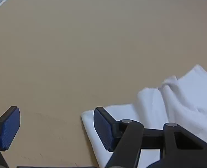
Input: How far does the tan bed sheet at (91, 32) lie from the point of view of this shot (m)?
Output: 0.432 m
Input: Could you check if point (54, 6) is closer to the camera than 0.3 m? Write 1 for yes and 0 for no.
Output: 0
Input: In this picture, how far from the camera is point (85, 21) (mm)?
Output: 472 mm
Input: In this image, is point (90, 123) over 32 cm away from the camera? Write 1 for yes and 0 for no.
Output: 0
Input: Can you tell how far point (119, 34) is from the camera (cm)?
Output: 45.2 cm
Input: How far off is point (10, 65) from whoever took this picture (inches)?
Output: 11.7 in
